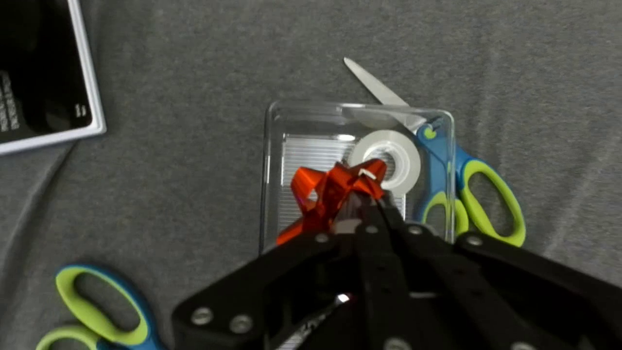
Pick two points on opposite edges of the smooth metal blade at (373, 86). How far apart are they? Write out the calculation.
Actual size ≈ 5.6 cm
Endpoints: (343, 61), (396, 104)
Size in the image = √((396 − 343)² + (104 − 61)²) = 68 px
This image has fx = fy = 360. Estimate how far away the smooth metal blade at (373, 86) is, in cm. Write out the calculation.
Distance from the camera = focal length × actual size / size in the image = 360 × 5.6 / 68 = 29.6 cm
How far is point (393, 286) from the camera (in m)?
0.09
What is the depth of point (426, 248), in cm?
11.5
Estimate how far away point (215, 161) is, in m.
0.28
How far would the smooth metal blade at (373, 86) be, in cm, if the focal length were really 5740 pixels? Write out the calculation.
Distance from the camera = focal length × actual size / size in the image = 5740 × 5.6 / 68 = 472.7 cm
